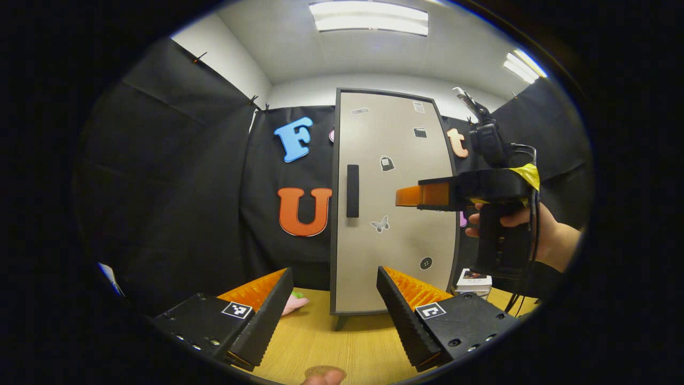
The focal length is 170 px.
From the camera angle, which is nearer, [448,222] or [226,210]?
[448,222]

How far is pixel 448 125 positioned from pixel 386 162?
38.51 inches

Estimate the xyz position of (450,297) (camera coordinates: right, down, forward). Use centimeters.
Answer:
(7.3, 7.8, 7.6)

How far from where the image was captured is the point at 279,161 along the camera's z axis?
3.067 feet

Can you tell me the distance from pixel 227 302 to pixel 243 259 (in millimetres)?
953

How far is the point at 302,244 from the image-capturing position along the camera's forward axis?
32.56 inches

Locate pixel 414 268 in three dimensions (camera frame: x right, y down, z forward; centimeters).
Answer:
(20.1, 22.9, 38.9)

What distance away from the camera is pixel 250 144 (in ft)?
3.019

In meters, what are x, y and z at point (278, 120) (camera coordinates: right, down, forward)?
(-0.412, -0.560, 0.992)

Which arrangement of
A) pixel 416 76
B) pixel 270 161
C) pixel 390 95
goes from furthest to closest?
pixel 416 76 > pixel 270 161 > pixel 390 95

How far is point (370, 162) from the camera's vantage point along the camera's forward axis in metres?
0.437

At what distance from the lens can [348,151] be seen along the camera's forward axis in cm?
44.4

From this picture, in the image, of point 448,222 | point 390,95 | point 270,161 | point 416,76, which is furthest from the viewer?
point 416,76

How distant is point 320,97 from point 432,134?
4.782ft

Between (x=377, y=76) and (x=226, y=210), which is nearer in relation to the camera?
(x=226, y=210)

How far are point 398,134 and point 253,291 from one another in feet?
1.671

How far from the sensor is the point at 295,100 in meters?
1.502

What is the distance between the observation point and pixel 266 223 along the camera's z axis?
2.800ft

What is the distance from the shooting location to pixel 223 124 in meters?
0.696

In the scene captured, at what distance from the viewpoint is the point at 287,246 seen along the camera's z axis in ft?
2.723

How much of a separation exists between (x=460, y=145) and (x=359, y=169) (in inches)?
39.36

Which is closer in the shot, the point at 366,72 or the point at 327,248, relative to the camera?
the point at 327,248

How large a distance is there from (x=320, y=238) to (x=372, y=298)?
485 mm
